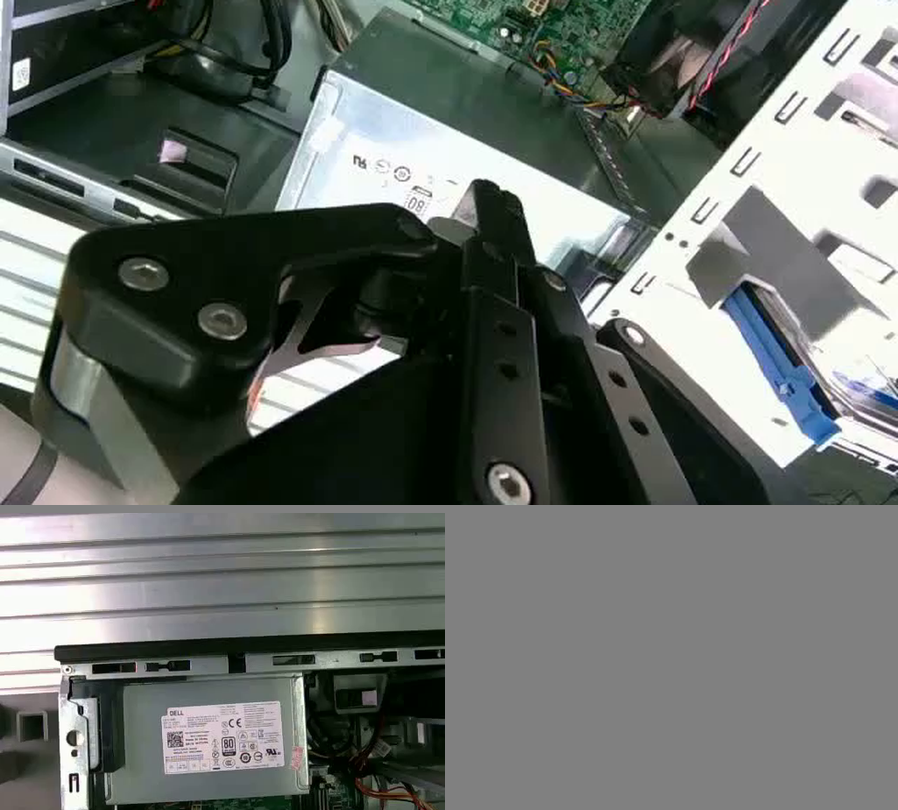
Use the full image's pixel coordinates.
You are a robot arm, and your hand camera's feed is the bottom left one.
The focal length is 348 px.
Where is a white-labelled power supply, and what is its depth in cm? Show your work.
Pixel: (208, 741)
Endpoints: (124, 744), (303, 733)
Apparent size = √((303 − 124)² + (744 − 733)²) = 179 px
Physical size ≈ 11.6 cm
Distance = focal length × physical size / apparent size = 348 × 11.6 / 179 = 22.6 cm
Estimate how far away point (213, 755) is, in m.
0.222
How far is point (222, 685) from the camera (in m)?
0.223
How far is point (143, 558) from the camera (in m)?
0.385
